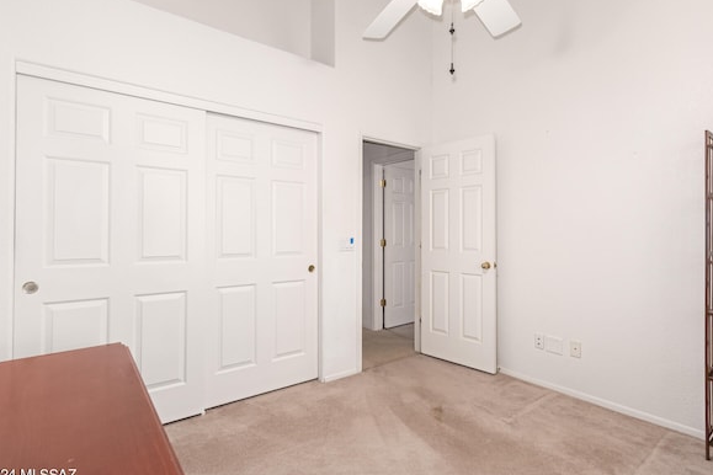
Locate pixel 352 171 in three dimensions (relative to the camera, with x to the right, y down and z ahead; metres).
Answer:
(-0.03, -0.55, 3.18)

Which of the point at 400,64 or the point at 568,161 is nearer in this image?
the point at 568,161

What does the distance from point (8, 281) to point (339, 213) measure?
79.2 inches

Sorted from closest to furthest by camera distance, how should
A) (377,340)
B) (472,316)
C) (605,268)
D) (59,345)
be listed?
(59,345) → (605,268) → (472,316) → (377,340)

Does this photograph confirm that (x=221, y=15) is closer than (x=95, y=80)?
No

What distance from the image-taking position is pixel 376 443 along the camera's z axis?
2127mm

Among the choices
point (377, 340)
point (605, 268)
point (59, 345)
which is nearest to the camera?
point (59, 345)

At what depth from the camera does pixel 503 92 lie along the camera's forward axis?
3.17 metres

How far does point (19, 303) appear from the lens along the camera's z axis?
6.42 ft

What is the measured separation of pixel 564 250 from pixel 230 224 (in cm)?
241

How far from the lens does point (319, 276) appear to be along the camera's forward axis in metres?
3.04

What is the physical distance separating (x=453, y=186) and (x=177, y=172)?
2224mm

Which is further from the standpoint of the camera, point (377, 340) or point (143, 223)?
point (377, 340)

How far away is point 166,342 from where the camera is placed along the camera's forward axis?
2379mm

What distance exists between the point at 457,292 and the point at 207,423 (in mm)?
2183

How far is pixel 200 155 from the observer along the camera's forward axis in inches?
97.4

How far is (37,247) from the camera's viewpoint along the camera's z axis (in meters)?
2.00

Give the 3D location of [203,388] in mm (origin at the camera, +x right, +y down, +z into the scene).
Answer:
(-986, 976, 2509)

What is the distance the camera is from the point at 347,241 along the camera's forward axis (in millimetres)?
3151

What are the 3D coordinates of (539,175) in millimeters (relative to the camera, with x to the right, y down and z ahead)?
(1428, -484, 2937)

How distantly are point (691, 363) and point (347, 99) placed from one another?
293 cm

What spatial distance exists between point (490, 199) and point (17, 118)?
9.99 feet

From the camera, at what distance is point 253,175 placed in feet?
8.98
